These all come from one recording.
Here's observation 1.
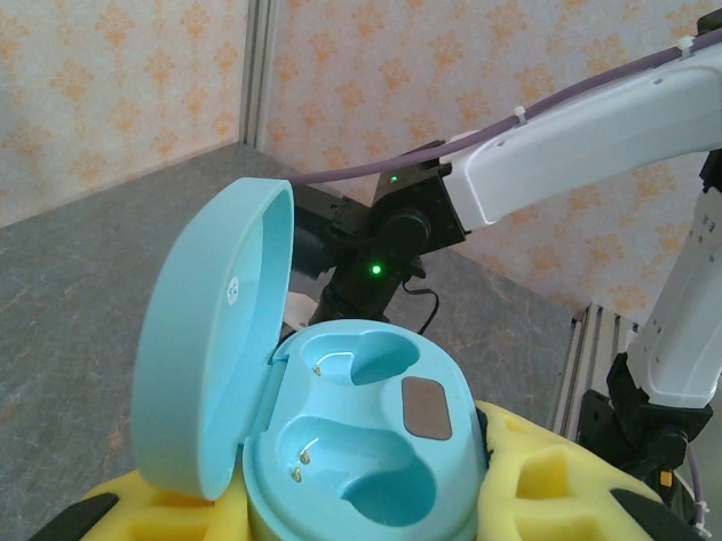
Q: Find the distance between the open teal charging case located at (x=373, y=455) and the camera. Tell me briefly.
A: Approximately 7.4 cm.
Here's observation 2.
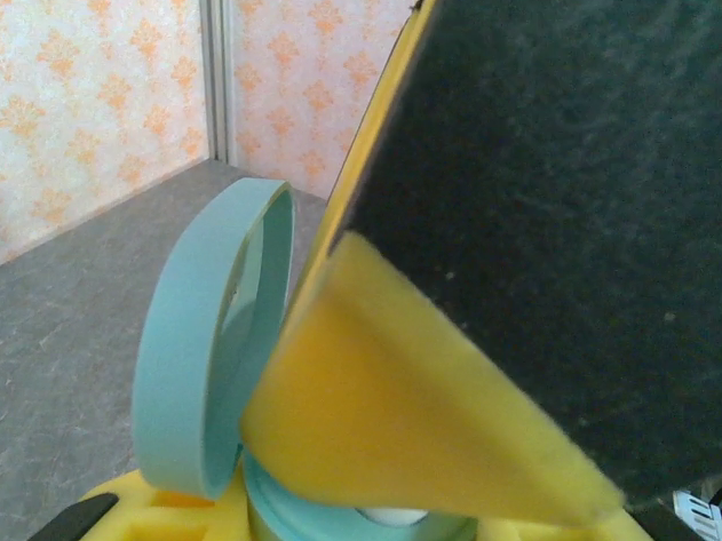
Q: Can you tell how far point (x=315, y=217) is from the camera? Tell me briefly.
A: 75.9 cm, roughly.
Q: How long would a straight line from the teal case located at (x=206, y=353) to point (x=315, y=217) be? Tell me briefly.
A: approx 72.2 cm
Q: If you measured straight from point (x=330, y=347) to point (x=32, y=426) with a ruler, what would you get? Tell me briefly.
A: roughly 49.8 cm
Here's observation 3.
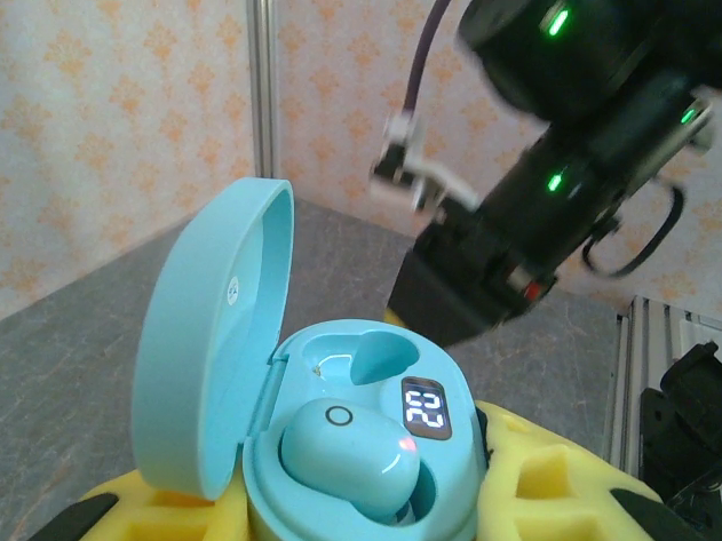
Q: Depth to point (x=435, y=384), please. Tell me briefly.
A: That's 8.7 cm.
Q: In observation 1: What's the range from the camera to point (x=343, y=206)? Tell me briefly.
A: Roughly 37.1 cm from the viewpoint.
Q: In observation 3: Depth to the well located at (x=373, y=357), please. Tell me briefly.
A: Around 10.1 cm.
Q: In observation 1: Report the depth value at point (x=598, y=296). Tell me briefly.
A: It's 75.6 cm away.
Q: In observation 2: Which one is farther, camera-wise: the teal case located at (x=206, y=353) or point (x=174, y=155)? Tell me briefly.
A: Point (x=174, y=155) is deeper.
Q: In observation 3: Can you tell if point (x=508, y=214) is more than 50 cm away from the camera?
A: no
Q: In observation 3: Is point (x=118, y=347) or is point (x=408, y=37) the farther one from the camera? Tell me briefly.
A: Point (x=408, y=37), I'd say.
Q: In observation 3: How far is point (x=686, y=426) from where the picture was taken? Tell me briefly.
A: Somewhere near 43.0 cm.
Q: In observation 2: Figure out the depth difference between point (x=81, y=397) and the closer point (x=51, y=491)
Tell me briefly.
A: Roughly 7.0 cm.
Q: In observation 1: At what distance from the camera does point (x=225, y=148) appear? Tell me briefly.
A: Approximately 86.7 cm.
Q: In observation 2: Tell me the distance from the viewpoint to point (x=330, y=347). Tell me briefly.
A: I'd estimate 3.9 cm.
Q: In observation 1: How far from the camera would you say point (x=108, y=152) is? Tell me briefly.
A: Approximately 67.4 cm.
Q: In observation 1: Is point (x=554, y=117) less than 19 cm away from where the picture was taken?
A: no
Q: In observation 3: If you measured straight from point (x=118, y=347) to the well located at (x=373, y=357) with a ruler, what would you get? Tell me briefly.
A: ~53.7 cm
